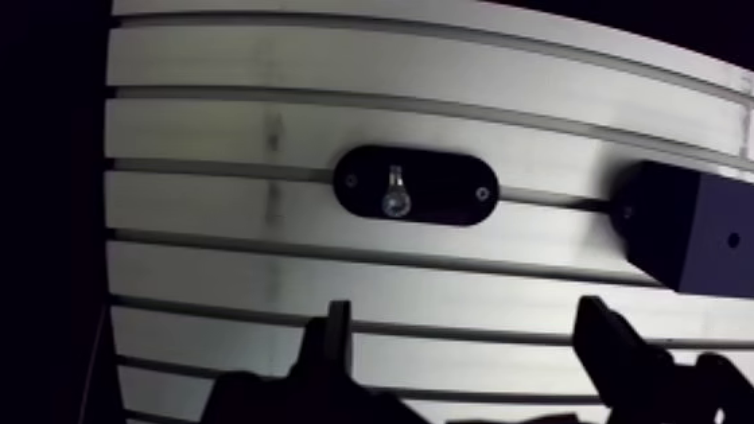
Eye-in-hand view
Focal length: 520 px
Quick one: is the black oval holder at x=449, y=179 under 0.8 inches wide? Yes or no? no
